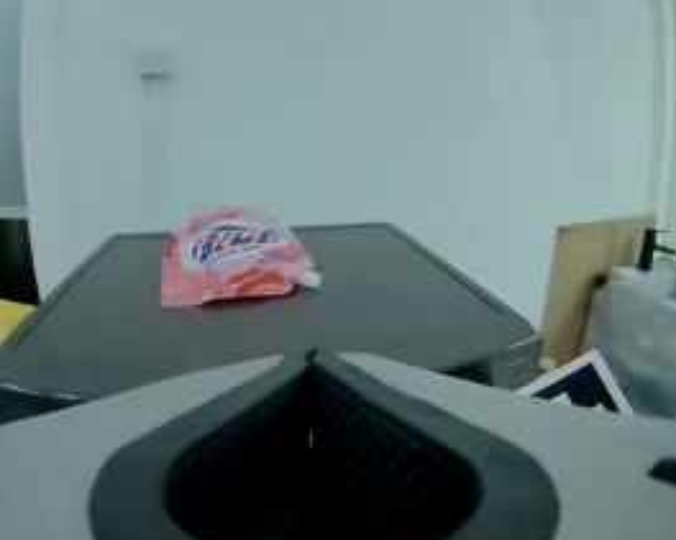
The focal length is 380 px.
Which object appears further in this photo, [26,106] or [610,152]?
[610,152]

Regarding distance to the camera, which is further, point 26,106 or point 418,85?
point 418,85

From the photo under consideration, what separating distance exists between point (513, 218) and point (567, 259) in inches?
13.04

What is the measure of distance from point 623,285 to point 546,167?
1.870 ft

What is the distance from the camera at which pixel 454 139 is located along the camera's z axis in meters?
1.11

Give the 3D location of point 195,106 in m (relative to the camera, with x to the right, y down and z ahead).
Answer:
(-0.363, -0.408, 0.880)

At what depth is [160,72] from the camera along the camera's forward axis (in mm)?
822

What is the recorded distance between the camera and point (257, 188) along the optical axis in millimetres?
1004

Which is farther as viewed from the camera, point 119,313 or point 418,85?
point 418,85

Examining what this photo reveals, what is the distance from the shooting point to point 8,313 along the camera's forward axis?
937mm

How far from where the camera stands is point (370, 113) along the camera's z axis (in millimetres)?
1009

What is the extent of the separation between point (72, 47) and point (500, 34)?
1.26 metres

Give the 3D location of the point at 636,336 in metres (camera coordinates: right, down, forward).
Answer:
(1.122, 0.306, 1.344)

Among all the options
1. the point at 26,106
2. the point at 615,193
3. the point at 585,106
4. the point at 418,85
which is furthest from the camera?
the point at 615,193

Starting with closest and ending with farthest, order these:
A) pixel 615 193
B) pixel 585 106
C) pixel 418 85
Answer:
1. pixel 418 85
2. pixel 585 106
3. pixel 615 193

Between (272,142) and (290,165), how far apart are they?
0.08m

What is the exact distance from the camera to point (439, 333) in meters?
0.44

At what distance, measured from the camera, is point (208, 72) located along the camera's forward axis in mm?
855

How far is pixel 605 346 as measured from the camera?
1.48m

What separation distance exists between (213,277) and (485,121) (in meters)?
0.99

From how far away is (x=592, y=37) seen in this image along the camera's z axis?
112.6 centimetres

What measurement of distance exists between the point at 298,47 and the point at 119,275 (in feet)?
2.38

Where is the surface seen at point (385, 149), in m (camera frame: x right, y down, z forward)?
(0.139, -0.336, 1.060)
